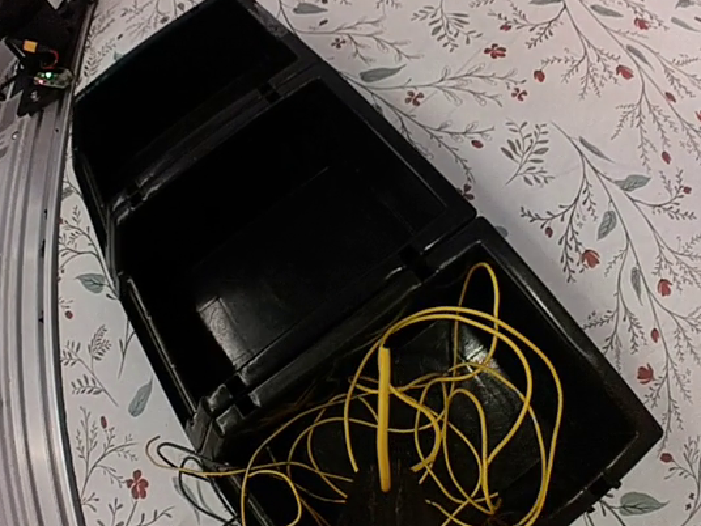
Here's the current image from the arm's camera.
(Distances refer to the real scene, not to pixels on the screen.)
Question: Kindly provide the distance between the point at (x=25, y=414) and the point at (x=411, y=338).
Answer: Somewhere around 30.0 cm.

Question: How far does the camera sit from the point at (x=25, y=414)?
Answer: 27.2 cm, roughly.

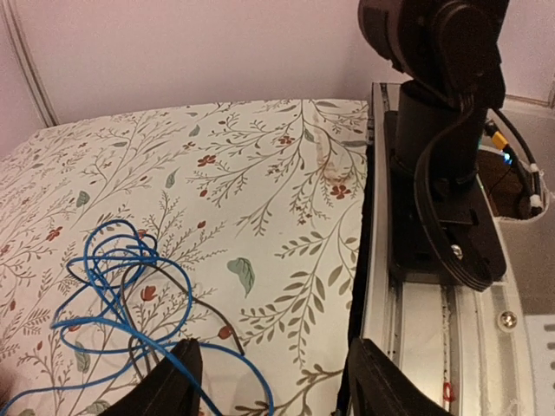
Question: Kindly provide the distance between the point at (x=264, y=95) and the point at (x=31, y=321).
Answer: Somewhere around 40.5 cm.

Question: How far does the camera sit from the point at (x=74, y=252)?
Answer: 19.6 cm, roughly.

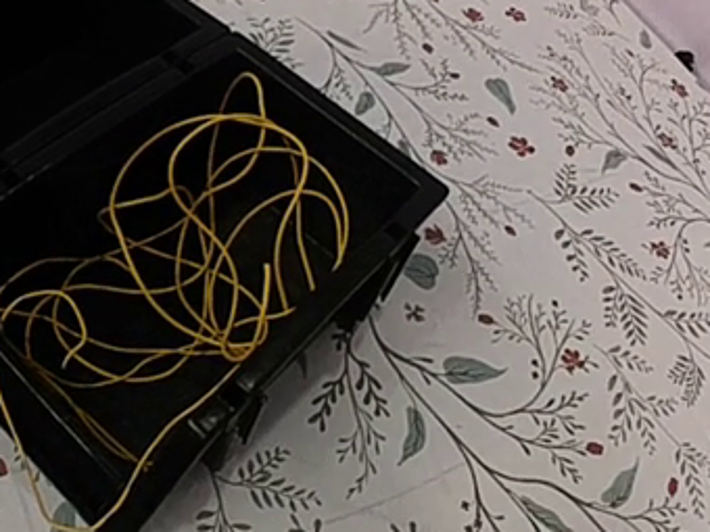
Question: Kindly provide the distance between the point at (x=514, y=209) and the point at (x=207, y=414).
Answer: Somewhere around 24.2 cm.

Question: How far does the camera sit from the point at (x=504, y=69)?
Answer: 46.3 cm, roughly.

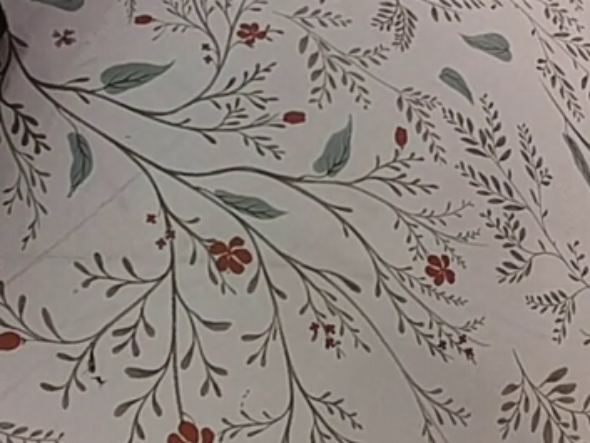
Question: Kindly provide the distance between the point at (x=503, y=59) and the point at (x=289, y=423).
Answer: Somewhere around 21.7 cm.

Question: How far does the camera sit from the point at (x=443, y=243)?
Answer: 24.6 cm, roughly.

